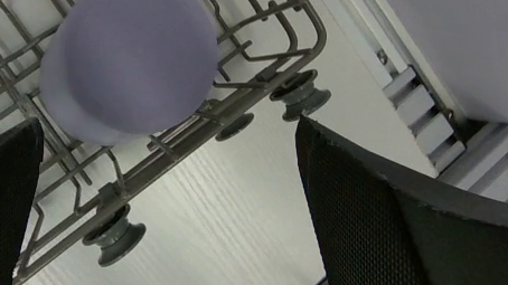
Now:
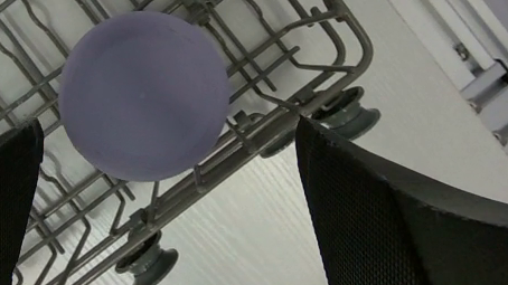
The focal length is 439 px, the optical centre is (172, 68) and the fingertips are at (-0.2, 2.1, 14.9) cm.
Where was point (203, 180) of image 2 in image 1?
[175, 150]
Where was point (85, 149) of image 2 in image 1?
[86, 102]
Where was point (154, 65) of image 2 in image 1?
[154, 24]
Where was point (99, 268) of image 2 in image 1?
[66, 242]
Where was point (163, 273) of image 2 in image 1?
[131, 245]
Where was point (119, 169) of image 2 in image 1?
[118, 124]
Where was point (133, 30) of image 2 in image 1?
out of view
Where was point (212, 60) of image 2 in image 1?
[206, 24]
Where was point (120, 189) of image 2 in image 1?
[76, 174]
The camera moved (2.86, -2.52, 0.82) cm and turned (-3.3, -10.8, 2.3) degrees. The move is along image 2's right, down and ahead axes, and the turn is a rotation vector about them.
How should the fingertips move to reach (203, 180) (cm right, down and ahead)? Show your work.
In image 1: (175, 150)
Lens distortion: small
Corrected for the turn = (175, 150) rotated by (3.3, 10.8, -2.3) degrees = (261, 124)
Parallax in x = 261 − 203 = 58 px
Pixels from centre = 261 − 172 = 89 px
Depth = (focal length × move right − pixels from centre × move ahead) ÷ parallax = (439 × 2.86 − 89 × 0.82) ÷ 58 = (1255.54 − 72.98) ÷ 58 = 1182.56 ÷ 58 = 20.4 cm
Right of the camera = (x − centre x) × depth ÷ focal length = (203 − 172) × 20.4 ÷ 439 = 1.4 cm
Down from the camera = (y − centre y) × depth ÷ focal length = (180 − 68) × 20.4 ÷ 439 = 5.2 cm
Offset = (right, down, depth) − fingertips = (1.4, 5.2, 20.4) − (-0.2, 2.1, 14.9) = (1.6, 3.1, 5.5) cm
Between the fingers? no
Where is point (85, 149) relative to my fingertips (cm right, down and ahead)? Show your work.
In image 1: (86, 102)
Lens distortion: small
Corrected for the turn = (86, 102) rotated by (3.3, 10.8, -2.3) degrees = (171, 78)
Parallax in x = 171 − 85 = 86 px
Pixels from centre = 171 − 172 = -1 px
Depth = (focal length × move right − pixels from centre × move ahead) ÷ parallax = (439 × 2.86 − (-1) × 0.82) ÷ 86 = (1255.54 − (-0.82)) ÷ 86 = 1256.36 ÷ 86 = 14.6 cm
Right of the camera = (x − centre x) × depth ÷ focal length = (85 − 172) × 14.6 ÷ 439 = -2.9 cm
Down from the camera = (y − centre y) × depth ÷ focal length = (149 − 68) × 14.6 ÷ 439 = 2.7 cm
Offset = (right, down, depth) − fingertips = (-2.9, 2.7, 14.6) − (-0.2, 2.1, 14.9) = (-2.7, 0.6, -0.3) cm
Between the fingers? maybe
